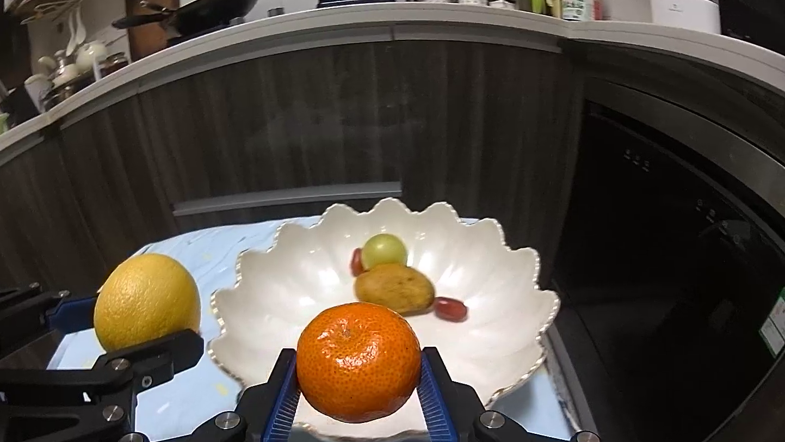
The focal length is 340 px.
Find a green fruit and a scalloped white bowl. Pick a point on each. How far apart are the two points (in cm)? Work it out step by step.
Green fruit: at (384, 248), depth ≈ 34.3 cm
Scalloped white bowl: at (493, 351), depth ≈ 25.8 cm
Offset across the image ≈ 12.4 cm
Depth offset = 34.3 − 25.8 = 8.5 cm
Total distance = √(offset across the image² + depth offset²) = √(12.4² + 8.5²) = 15.0 cm
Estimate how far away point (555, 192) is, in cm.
69.9
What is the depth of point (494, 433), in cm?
6.8
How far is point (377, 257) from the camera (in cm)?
34.3
